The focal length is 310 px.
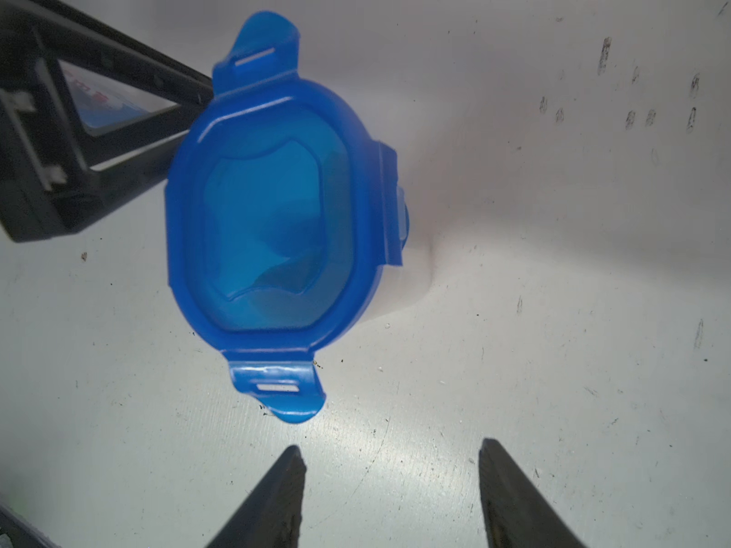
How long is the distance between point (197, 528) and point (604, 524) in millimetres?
335

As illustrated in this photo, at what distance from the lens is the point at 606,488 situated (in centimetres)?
18.1

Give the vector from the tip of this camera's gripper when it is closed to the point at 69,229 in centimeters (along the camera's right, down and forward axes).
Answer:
(-11.6, -7.0, 2.8)

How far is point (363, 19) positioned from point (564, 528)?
31.6cm

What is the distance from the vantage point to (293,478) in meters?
0.090

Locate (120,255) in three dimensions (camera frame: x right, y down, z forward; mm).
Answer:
(-265, -18, 340)

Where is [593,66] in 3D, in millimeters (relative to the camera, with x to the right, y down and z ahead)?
(147, -126, 199)

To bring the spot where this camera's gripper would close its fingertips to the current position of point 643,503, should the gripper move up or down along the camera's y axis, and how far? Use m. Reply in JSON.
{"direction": "down", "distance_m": 0.075}

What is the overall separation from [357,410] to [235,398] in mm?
119

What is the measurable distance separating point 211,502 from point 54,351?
0.879 feet

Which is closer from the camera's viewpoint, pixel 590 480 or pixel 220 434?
pixel 590 480

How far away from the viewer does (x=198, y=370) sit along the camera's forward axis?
0.294 m

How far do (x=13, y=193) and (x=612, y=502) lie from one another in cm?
32.4

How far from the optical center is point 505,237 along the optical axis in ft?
0.689

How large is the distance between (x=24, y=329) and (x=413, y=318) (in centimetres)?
49.2

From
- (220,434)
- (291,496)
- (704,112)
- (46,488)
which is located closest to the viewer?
(291,496)

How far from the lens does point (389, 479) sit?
22.6cm

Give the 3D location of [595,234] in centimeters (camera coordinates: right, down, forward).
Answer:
(14.6, -2.3, 19.2)

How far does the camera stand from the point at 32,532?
0.367m

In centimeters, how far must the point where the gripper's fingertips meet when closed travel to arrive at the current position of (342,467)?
17.3

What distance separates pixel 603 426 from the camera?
184 mm

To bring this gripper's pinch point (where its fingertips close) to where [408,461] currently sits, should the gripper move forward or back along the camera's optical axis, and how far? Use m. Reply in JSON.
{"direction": "forward", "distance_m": 0.130}

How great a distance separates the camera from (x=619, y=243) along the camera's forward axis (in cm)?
18.8

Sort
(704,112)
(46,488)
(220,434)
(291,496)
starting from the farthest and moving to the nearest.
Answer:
(46,488) → (220,434) → (704,112) → (291,496)

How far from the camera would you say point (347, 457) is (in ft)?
0.783

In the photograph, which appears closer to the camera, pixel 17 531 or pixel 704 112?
pixel 704 112

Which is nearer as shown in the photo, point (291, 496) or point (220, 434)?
point (291, 496)
